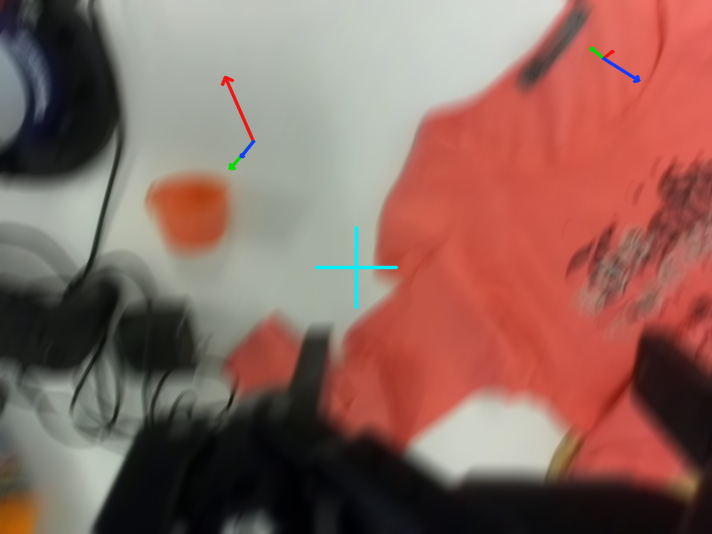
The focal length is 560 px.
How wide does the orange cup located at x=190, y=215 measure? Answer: 2.1 inches
